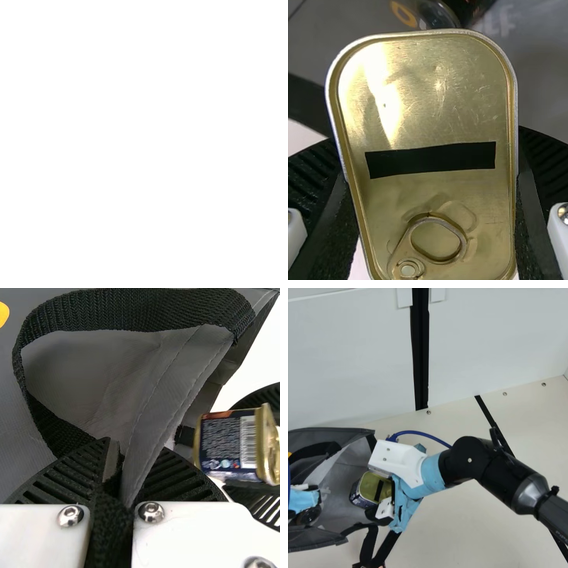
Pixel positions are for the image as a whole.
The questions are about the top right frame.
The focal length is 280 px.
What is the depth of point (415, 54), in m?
0.084
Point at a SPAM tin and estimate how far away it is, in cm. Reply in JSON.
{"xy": [436, 111], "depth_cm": 8.7}
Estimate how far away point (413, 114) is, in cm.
8.7
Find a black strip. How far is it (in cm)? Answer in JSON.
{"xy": [432, 159], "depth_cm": 9.0}
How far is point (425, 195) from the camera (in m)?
0.092
